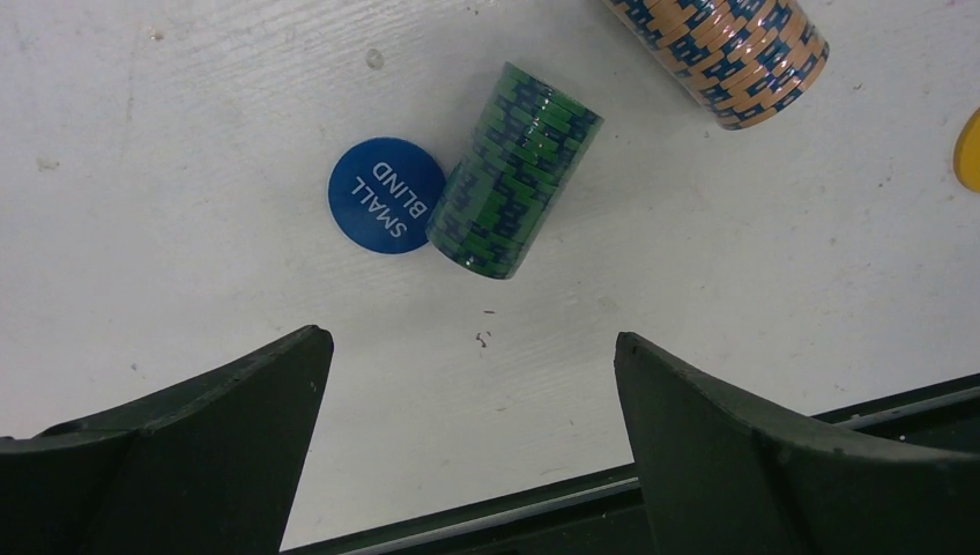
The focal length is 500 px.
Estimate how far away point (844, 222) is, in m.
0.223
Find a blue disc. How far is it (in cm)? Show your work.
Location: (386, 185)
Edge pixels: (366, 247), (401, 140)
Size in the image = √((401 - 366)² + (247 - 140)²) = 113 px
Actual size ≈ 4.8 cm
Depth = focal length · actual size / size in the image = 500 · 4.8 / 113 = 21.2 cm
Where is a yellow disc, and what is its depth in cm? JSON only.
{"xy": [967, 145], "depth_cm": 20.7}
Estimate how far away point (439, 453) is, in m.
0.276
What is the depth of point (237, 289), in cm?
22.5
